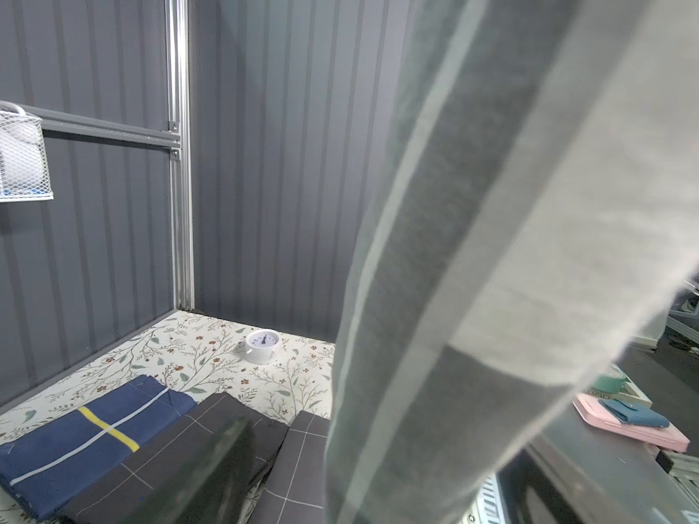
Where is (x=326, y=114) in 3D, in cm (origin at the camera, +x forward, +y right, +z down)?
(74.5, -5.6, -34.9)

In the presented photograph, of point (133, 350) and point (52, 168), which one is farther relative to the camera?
point (133, 350)

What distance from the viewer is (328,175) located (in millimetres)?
781

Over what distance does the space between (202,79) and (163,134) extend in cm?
16.7

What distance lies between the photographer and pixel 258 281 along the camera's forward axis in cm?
90.4

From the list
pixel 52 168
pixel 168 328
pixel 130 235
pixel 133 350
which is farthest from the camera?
pixel 168 328

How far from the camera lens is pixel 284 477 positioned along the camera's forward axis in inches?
17.59

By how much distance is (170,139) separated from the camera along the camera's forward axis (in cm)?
79.4

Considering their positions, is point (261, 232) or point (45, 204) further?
point (261, 232)

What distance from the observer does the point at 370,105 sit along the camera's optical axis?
2.356 feet

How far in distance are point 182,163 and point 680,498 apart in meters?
1.280

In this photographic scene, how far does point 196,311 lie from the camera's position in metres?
0.938

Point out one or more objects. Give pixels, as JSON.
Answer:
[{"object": "striped cloth", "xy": [474, 272]}]

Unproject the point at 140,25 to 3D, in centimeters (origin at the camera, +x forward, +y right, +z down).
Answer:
(68.3, -46.0, -49.0)

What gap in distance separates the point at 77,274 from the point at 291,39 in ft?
2.225

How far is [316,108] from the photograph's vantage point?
74.7cm

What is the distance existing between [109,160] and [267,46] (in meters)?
0.435

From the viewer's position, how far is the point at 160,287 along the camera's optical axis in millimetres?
878
